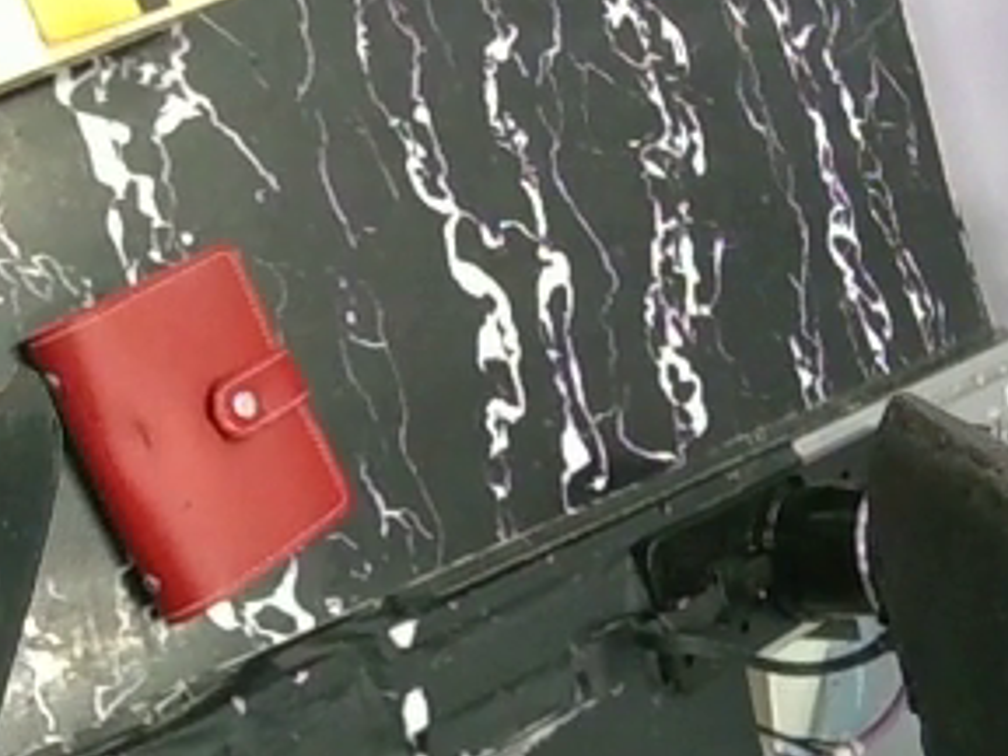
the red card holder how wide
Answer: ~0.079 m
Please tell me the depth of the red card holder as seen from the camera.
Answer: ~0.449 m
